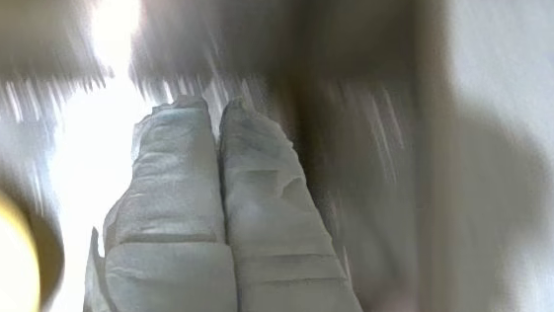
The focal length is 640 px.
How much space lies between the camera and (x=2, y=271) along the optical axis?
1.324 ft

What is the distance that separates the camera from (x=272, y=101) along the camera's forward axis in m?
0.45

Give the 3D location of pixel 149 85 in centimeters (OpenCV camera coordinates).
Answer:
(-9.0, -4.9, 43.5)

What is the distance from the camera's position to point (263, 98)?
0.45 m

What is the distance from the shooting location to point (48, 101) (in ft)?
1.41

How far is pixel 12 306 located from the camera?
40.5 cm

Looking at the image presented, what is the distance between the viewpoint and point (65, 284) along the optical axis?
0.42 m

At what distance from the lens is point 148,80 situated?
432 millimetres

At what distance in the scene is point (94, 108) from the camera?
1.420 ft

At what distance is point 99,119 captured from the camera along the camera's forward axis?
0.43 metres
